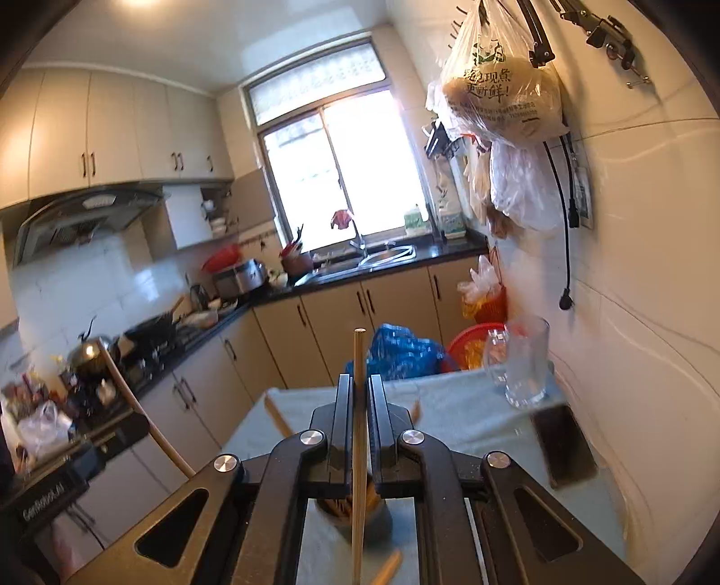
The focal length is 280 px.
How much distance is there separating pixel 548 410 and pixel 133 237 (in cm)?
211.8

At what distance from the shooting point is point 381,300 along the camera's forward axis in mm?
1505

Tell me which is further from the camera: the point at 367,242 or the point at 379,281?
the point at 367,242

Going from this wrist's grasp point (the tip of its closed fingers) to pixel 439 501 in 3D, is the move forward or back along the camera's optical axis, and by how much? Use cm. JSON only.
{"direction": "back", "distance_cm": 7.6}

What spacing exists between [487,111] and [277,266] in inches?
77.05

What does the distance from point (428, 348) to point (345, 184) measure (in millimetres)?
1531

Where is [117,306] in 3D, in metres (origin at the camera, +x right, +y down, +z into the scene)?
(-1.384, -0.025, 1.168)

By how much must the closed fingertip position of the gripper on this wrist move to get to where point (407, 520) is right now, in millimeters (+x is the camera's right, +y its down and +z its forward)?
(70, 252, 165)

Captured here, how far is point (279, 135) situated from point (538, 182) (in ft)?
6.847

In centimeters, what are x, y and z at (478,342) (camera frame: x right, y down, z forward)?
(44.3, 11.4, 91.8)

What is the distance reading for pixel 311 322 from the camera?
1638 millimetres

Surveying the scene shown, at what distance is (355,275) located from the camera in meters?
1.484

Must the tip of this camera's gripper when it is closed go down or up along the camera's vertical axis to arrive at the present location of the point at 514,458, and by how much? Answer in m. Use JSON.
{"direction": "down", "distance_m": 0.190}

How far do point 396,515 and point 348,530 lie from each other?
0.096 metres

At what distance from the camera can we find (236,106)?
66.15 inches

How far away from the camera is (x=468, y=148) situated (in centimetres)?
88.6

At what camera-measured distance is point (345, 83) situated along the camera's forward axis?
161.7 centimetres

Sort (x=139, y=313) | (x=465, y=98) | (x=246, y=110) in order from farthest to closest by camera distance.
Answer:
(x=246, y=110)
(x=139, y=313)
(x=465, y=98)

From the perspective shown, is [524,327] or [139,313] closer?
[524,327]

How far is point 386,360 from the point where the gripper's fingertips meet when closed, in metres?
0.864

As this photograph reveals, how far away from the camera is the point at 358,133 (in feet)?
5.755

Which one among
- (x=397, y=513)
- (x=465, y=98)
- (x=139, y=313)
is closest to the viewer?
(x=397, y=513)

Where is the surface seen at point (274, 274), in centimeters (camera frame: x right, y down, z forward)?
(-59.7, -27.2, 198.5)

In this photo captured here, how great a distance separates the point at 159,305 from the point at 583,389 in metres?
2.128

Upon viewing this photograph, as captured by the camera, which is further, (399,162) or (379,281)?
(399,162)

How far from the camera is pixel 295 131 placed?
1.842 metres

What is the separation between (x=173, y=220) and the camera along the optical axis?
53.61 inches
